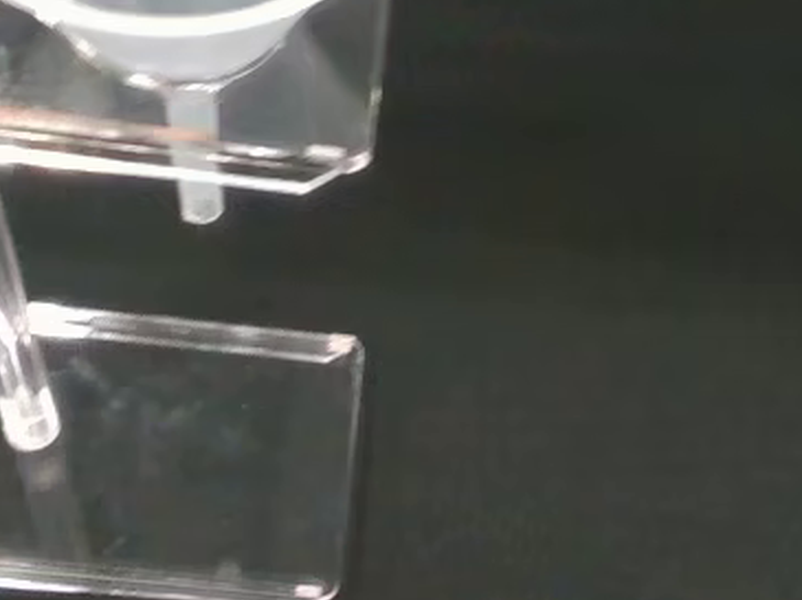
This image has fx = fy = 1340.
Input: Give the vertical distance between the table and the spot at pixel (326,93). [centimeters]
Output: Approx. 18.5 cm.
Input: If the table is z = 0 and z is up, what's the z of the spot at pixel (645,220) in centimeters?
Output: Approx. 0.0 cm.
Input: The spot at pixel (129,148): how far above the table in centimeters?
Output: Approx. 18.0 cm.
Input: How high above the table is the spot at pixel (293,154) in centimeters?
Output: Approx. 18.4 cm.
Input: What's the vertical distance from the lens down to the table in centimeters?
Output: Approx. 37.4 cm.
